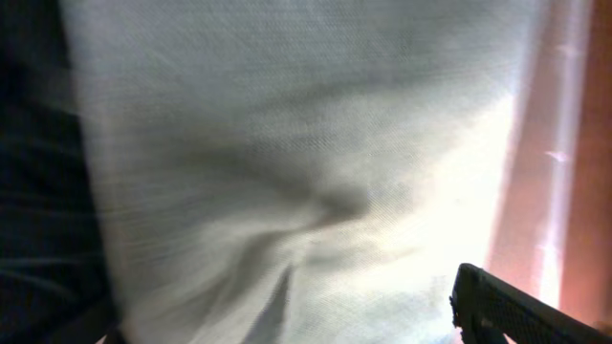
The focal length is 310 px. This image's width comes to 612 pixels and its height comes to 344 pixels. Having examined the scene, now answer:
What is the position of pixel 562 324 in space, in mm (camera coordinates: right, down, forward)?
(50, 30, 60)

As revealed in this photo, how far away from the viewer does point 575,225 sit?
459 millimetres

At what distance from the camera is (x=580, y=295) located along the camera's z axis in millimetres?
501

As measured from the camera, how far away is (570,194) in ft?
1.441

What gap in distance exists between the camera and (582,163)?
44.9cm

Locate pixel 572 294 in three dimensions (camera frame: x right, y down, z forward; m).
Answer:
(0.419, 0.193, 0.486)

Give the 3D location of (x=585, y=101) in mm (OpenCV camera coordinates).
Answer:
(388, -99, 427)

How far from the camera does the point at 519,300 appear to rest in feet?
0.221

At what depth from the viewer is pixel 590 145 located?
456mm

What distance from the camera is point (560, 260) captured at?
44.8 cm

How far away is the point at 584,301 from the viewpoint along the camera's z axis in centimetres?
51.2

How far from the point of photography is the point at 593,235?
49.9 centimetres
